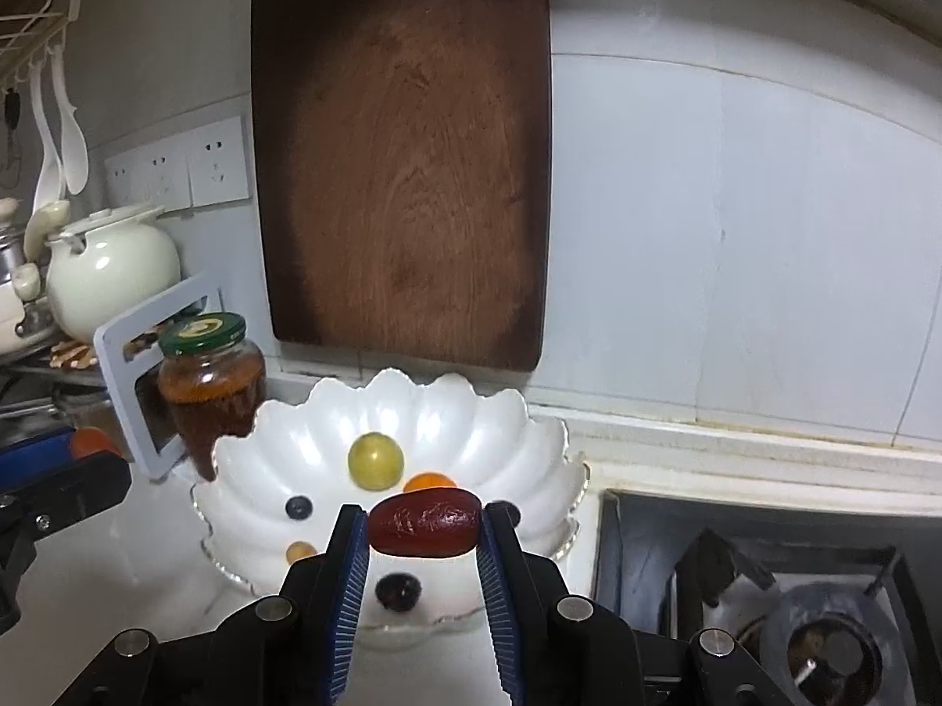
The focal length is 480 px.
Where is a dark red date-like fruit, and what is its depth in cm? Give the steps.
Pixel: (430, 521)
Edge pixels: (424, 489), (424, 557)
Size in the image = 557 - 489 = 68 px
Real size ~ 1.8 cm
Distance = focal length * real size / size in the image = 480 * 1.8 / 68 = 12.7 cm
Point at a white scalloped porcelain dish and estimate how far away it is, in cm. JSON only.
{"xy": [495, 451], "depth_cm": 41.8}
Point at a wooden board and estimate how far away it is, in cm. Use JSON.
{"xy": [399, 77], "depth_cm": 32.4}
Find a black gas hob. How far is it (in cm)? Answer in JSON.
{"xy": [804, 585], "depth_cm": 21.5}
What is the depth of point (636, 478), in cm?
40.8
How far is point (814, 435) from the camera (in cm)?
35.7
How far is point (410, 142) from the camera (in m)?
0.35
